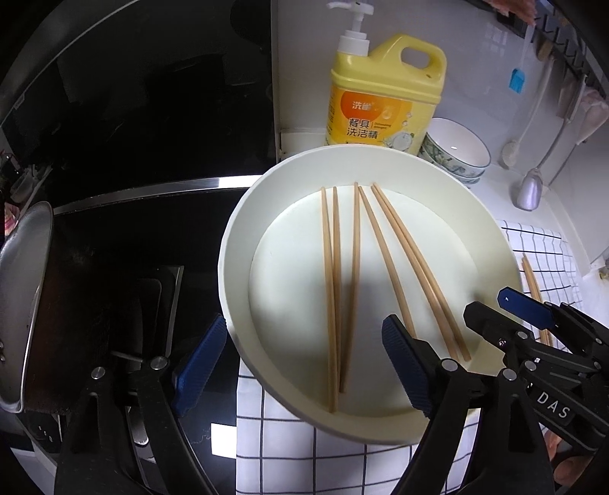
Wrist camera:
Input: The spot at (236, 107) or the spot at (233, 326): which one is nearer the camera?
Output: spot at (233, 326)
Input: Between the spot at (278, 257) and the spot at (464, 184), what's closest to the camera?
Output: spot at (278, 257)
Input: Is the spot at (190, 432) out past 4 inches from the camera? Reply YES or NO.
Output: YES.
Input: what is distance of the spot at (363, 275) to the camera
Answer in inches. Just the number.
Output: 8.7
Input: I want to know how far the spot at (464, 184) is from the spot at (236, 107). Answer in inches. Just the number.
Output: 12.6
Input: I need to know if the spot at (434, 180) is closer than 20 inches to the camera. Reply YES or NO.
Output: YES.
